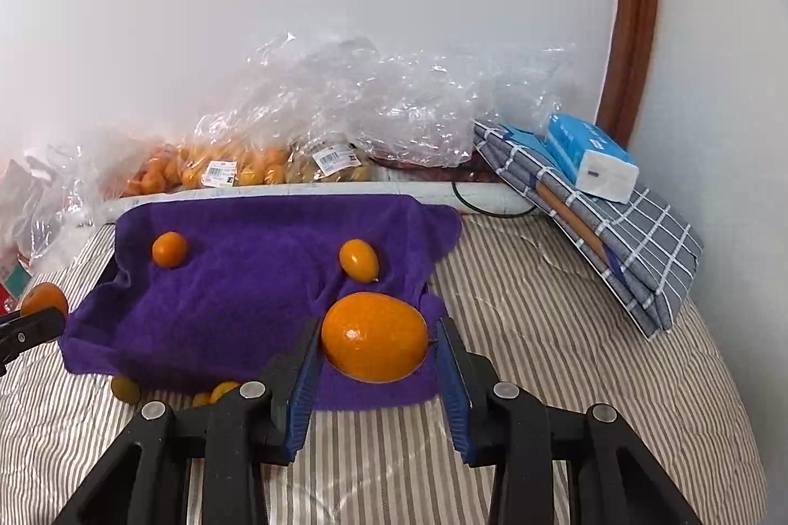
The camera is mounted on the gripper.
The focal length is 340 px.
Which image direction, right or left, takes a centred tool toward the folded checked cloth located at (625, 240)? right
If the robot was trying to centre the folded checked cloth located at (625, 240), did its aim overshoot to the left? yes
